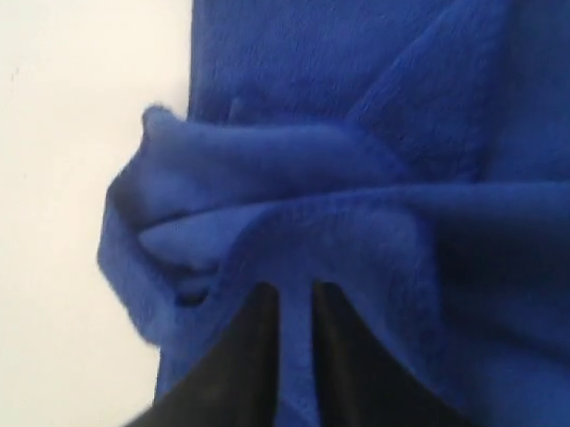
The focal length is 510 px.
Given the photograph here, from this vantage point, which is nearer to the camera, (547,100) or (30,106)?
(547,100)

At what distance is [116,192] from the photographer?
210 mm

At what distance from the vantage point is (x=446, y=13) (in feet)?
0.466

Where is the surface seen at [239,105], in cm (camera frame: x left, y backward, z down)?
(1.7, -19.2, -4.1)

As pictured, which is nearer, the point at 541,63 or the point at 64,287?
the point at 541,63

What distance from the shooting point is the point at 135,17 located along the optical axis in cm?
23.6

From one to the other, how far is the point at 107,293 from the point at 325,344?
0.620ft

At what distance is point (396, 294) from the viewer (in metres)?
0.139

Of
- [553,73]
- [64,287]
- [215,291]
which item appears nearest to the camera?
[553,73]

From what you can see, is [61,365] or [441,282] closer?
[441,282]

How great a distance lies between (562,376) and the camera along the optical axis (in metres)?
0.131

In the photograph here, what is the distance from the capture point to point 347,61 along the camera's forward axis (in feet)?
0.555

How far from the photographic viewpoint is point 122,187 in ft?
0.694

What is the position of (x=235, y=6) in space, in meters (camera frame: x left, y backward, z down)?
(0.019, -0.198, -0.081)

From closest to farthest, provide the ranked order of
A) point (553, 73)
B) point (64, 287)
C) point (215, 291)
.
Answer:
1. point (553, 73)
2. point (215, 291)
3. point (64, 287)

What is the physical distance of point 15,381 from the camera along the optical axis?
29.9 cm

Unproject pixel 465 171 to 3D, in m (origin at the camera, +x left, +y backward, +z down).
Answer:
(-0.050, -0.143, -0.012)

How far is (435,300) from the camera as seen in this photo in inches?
5.29

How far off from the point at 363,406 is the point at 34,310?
0.864 ft

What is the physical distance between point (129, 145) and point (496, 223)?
0.170 m

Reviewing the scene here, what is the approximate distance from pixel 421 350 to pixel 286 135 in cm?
7.7

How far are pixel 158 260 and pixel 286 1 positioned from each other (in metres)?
0.108

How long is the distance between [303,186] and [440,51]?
0.057m
